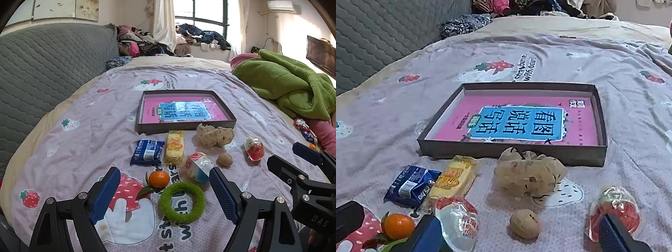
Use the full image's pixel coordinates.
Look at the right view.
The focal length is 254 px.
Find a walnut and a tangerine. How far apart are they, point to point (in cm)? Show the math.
Walnut: pixel (525, 223), depth ≈ 25.5 cm
Tangerine: pixel (399, 226), depth ≈ 25.8 cm
Difference in the image plane ≈ 14.6 cm
Depth difference = 25.8 - 25.5 = 0.3 cm
Distance = sqrt(difference in the image plane^2 + depth difference^2) = sqrt(14.6^2 + 0.3^2) = 14.6 cm
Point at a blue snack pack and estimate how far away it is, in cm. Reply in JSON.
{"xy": [411, 186], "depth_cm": 32.1}
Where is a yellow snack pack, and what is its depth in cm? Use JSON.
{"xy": [454, 182], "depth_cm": 31.7}
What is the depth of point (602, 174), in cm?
34.6
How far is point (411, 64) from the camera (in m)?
0.811
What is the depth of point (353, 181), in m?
0.354
